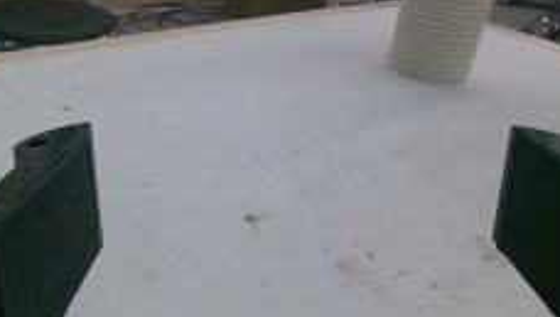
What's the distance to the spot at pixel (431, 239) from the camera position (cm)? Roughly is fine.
The depth is 26cm.
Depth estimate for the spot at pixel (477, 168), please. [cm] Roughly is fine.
Looks like 33cm.
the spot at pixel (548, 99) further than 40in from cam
No.
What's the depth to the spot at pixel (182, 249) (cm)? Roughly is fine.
Somewhere near 23cm.
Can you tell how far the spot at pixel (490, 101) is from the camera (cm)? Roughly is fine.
The spot at pixel (490, 101) sits about 44cm away.
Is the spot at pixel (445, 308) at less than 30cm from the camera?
Yes.
